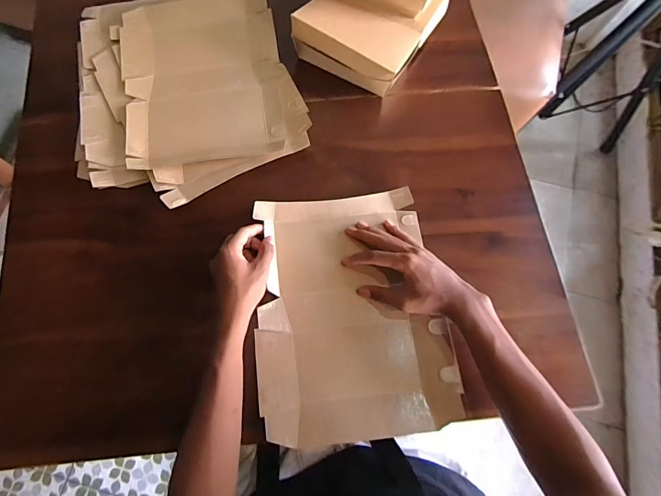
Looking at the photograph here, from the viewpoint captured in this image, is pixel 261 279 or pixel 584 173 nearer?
pixel 261 279

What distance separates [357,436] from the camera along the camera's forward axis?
47.9cm

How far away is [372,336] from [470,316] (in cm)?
12.6

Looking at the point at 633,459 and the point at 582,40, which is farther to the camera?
the point at 582,40

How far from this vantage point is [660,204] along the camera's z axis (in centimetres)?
131.0

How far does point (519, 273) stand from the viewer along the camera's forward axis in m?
0.57

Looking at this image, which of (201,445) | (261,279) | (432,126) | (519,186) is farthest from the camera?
(432,126)

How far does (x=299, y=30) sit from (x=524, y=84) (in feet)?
2.76

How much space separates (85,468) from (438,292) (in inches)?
47.67

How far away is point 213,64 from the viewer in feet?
2.02

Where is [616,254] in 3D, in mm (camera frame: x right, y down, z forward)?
(989, 22, 1422)

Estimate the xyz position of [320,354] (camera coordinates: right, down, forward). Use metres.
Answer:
(-0.016, 0.143, 0.507)

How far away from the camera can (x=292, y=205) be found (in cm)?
55.7

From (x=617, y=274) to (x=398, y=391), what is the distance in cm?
128.6

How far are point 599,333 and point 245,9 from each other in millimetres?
1452

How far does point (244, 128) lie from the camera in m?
0.58

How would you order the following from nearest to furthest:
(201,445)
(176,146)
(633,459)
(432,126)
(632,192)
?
(201,445), (176,146), (432,126), (633,459), (632,192)

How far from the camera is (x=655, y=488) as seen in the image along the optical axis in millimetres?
1185

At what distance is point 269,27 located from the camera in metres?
0.62

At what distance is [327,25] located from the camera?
0.58 meters

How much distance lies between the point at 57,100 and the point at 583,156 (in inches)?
65.37

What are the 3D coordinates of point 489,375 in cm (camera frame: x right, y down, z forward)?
(18.4, 15.0, 46.3)
